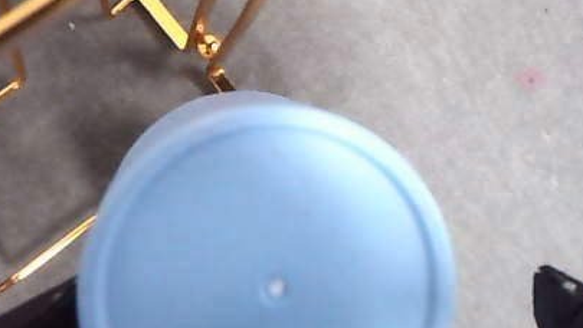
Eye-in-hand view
Tell me how far into the scene the blue cup at pixel (x=268, y=276) sits, measured from the camera.
A: 18.9 cm
B: 9.5 cm
B
How far left or right of the fingertips is the blue cup at pixel (x=268, y=276)?
Left: 0.7 cm
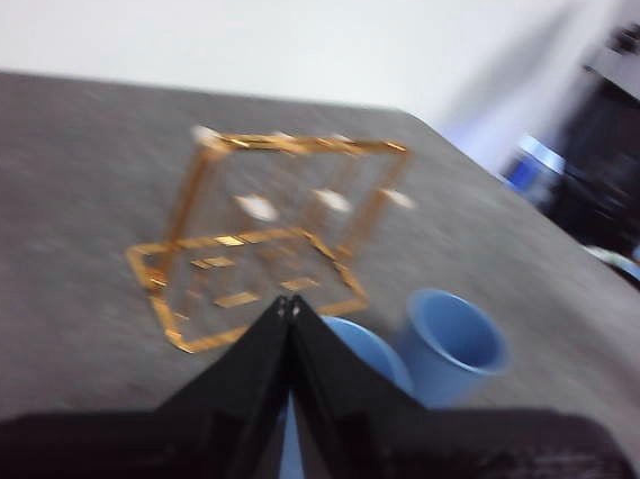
Tell me how far into the scene the blue cup at pixel (x=433, y=346) sits, measured from the camera.
A: 161.4 cm
B: 39.1 cm
C: 62.7 cm
D: 100.6 cm
B
How far left or right of the fingertips is the blue cup at pixel (x=433, y=346)?
A: right: 11.1 cm
B: left: 11.1 cm
A
